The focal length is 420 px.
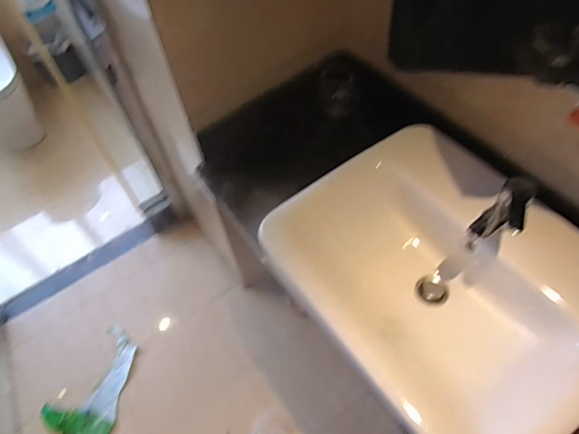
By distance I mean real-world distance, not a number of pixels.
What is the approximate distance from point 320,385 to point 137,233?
1.072 meters

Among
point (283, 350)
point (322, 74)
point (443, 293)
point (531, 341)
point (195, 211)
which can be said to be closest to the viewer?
point (531, 341)

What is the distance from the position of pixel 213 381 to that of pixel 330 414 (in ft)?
1.380

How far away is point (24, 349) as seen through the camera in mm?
1586

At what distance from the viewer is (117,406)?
1.446 metres

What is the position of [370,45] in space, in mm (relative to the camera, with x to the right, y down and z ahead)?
(199, -431, 1073)

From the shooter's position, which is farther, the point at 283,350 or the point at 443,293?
the point at 283,350

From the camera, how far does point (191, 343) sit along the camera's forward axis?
155.7 centimetres

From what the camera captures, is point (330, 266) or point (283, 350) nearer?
point (330, 266)

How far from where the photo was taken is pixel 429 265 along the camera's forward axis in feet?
2.773

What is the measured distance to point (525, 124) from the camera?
77.9 cm

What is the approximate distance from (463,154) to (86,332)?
59.04 inches

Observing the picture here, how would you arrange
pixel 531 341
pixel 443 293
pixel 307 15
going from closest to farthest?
pixel 531 341 → pixel 443 293 → pixel 307 15

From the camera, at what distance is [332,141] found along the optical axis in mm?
1137

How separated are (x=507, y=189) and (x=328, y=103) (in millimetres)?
545

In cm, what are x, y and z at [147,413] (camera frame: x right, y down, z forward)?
(-51.0, 69.9, 143.7)

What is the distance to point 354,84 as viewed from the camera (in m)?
1.077

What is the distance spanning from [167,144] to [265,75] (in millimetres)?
663

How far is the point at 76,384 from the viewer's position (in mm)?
1482

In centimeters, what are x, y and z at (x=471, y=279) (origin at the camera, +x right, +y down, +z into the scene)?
(34.6, 12.1, 82.4)

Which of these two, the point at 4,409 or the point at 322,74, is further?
the point at 4,409

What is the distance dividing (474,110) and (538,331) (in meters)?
0.425

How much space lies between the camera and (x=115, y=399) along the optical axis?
1455mm
